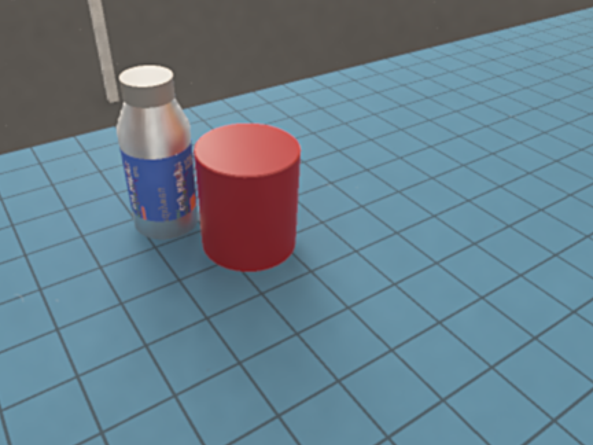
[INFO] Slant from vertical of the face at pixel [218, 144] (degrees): 90°
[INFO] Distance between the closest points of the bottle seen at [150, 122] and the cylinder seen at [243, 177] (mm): 10 mm
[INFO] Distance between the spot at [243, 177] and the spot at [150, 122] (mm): 67 mm
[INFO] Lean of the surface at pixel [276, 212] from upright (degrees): 0°
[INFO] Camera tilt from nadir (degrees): 53°
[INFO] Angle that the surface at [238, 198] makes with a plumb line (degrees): 0°
